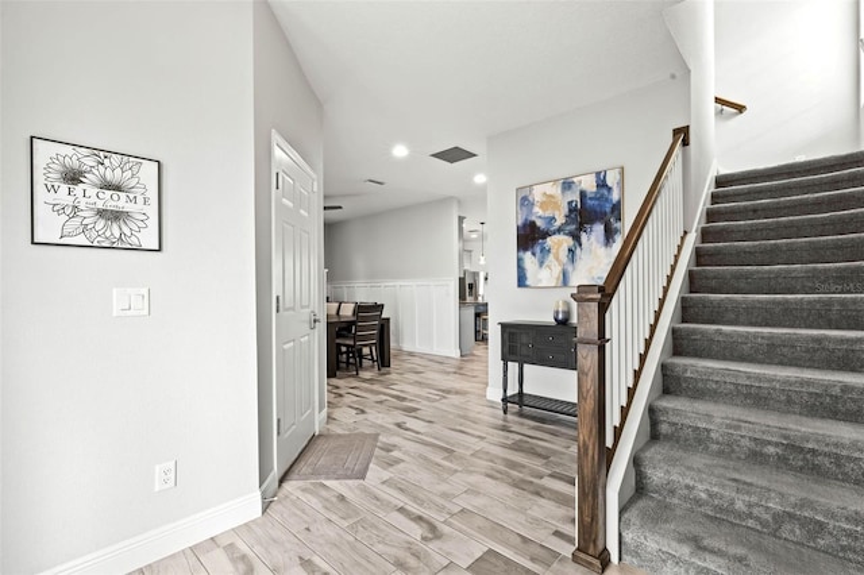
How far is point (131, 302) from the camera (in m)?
1.763
